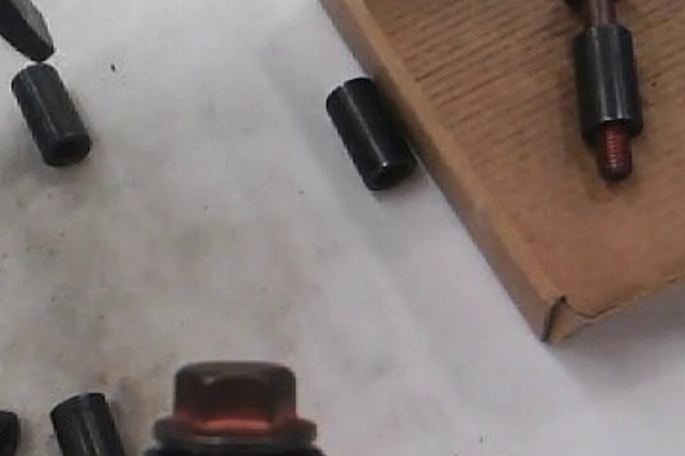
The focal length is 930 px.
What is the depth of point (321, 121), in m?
0.321
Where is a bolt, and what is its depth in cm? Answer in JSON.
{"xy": [235, 407], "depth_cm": 11.1}
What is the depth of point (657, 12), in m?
0.311
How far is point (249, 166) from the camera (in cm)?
32.0
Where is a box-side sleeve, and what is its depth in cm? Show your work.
Pixel: (369, 134)
Edge pixels: (344, 82), (398, 183)
Apparent span = √((398 − 344)² + (183 − 82)²) = 115 px
Real span ≈ 3.8 cm
Distance from the camera = focal length × real span ÷ apparent span = 930 × 3.8 ÷ 115 = 30.7 cm
